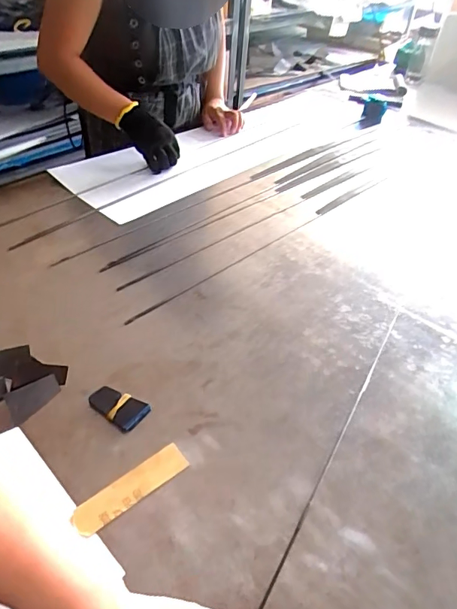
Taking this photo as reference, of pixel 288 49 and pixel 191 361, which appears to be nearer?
pixel 191 361

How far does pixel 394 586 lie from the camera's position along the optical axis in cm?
41.3

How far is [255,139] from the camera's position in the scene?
3.609 feet

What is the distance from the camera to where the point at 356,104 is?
1329 millimetres

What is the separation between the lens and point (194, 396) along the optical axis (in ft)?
1.809

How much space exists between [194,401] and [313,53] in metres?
2.244

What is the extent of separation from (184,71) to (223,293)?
0.550 meters

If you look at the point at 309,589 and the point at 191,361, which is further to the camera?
the point at 191,361

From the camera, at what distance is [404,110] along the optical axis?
1351 millimetres

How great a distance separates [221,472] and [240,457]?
28 mm

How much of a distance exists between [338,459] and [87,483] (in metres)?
0.273

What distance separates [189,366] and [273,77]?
6.478 feet

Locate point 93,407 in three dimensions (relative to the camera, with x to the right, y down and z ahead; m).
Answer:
(-0.161, 0.123, 0.534)

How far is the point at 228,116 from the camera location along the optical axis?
107.3cm

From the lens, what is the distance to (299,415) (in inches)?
21.35

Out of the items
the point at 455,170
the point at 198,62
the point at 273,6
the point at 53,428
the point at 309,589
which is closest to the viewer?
the point at 309,589

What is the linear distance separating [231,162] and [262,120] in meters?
0.224

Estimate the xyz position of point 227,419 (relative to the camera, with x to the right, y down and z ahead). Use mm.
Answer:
(-1, 138, 532)

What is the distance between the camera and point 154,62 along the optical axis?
2.996ft

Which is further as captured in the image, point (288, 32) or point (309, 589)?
point (288, 32)

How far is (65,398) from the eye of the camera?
53.9cm

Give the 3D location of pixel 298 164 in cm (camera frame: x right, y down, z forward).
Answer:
(16.0, -31.8, 101.3)

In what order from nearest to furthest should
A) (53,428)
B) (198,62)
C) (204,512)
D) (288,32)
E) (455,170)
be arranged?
(204,512)
(53,428)
(198,62)
(455,170)
(288,32)
